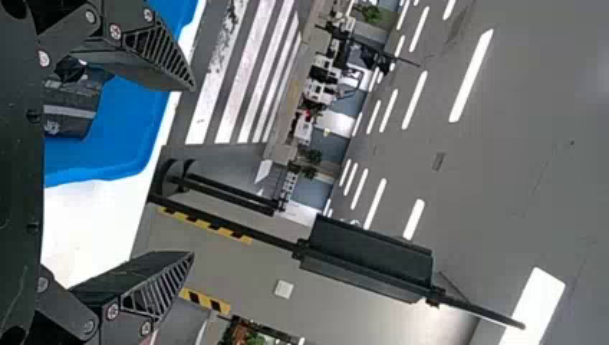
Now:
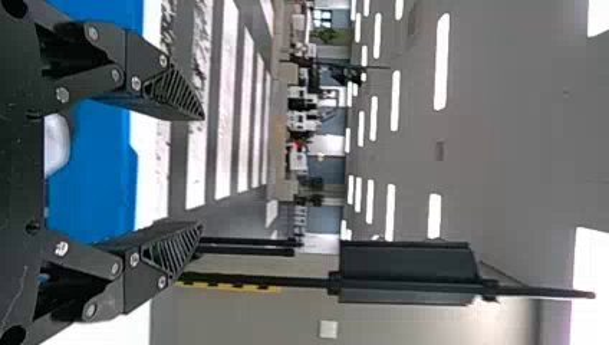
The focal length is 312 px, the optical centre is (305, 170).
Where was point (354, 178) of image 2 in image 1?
[351, 163]
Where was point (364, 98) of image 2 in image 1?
[386, 88]
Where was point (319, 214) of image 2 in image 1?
[308, 187]
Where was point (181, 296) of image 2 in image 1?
[160, 222]
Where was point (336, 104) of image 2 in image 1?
[357, 85]
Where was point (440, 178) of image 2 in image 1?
[430, 188]
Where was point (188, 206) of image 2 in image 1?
[187, 141]
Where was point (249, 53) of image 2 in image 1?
[287, 9]
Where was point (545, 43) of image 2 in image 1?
[571, 90]
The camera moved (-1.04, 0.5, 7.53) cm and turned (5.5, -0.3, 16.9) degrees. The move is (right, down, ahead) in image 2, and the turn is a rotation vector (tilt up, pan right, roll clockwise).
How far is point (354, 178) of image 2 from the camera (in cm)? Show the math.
Match in image 1: (351, 163)
Lens distortion: small
With the camera's turn undone = (351, 163) rotated by (-5.5, 0.3, -16.9) degrees = (353, 179)
Parallax in x = 353 − 354 = -1 px, too small to triangulate
Depth ≈ 912.3 cm
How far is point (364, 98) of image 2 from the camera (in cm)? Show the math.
Match in image 1: (386, 88)
Lens distortion: small
With the camera's turn undone = (386, 88) rotated by (-5.5, 0.3, -16.9) degrees = (363, 99)
Parallax in x = 363 − 364 = -1 px, too small to triangulate
Depth ≈ 862.6 cm
